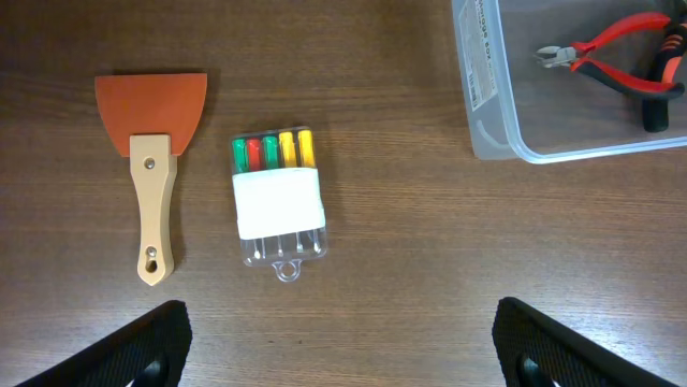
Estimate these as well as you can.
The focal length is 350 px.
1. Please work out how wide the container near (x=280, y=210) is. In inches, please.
2.7 in
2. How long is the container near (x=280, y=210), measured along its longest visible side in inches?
5.2 in
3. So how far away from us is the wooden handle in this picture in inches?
11.7 in
